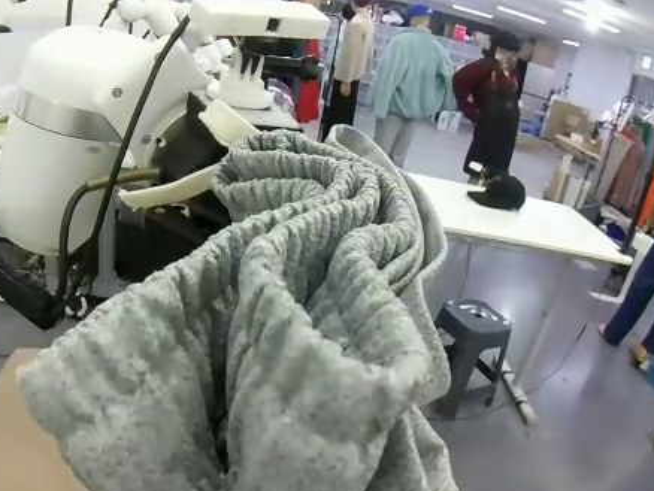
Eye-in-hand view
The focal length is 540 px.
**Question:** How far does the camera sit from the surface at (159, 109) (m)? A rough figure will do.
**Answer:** 0.3 m.

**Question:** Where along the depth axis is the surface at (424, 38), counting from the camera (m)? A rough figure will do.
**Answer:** 3.6 m.

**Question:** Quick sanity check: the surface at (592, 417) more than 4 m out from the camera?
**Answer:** No.

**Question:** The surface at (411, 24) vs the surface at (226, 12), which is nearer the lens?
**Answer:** The surface at (226, 12).

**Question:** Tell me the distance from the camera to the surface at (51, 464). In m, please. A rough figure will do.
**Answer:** 0.6 m.

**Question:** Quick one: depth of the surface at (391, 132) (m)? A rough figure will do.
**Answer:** 3.8 m.

